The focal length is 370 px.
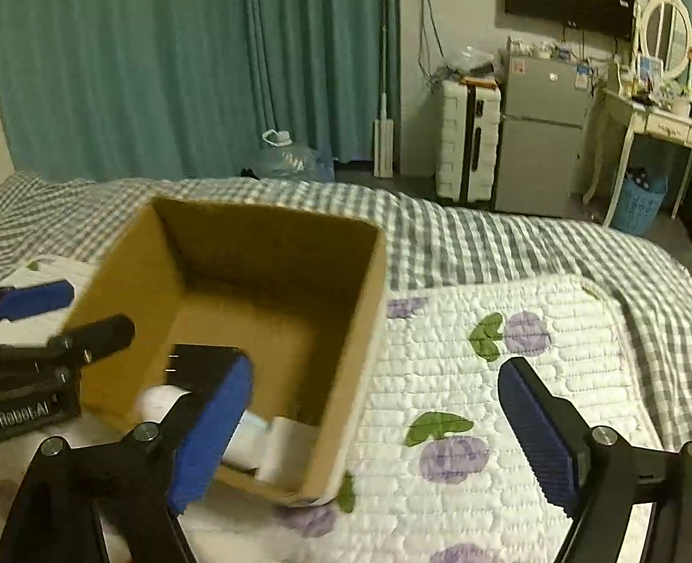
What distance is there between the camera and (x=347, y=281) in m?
0.308

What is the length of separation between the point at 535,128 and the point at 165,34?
1716 mm

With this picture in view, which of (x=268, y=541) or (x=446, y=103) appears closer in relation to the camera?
(x=268, y=541)

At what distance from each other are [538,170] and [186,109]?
1.706 meters

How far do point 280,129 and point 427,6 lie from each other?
46.36 inches

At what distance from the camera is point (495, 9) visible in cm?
136.7

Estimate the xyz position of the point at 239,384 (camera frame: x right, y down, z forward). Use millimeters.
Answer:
(-33, 32, 106)

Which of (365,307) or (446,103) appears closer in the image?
(365,307)

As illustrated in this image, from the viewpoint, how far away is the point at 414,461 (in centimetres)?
23.8

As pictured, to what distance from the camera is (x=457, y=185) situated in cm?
166.6

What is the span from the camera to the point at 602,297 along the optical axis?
0.287 meters

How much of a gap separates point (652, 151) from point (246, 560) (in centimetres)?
231.1

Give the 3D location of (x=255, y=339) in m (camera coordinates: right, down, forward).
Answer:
(-0.082, 0.052, 0.321)

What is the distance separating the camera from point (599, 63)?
133.2 centimetres

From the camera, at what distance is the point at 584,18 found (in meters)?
1.186

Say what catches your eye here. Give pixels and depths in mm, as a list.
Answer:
- white dressing table [667,121]: 1047 mm
- white quilt [533,508]: 186 mm

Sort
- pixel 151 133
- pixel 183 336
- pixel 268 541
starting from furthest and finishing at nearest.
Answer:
pixel 151 133 → pixel 183 336 → pixel 268 541

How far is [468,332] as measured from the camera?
300 mm
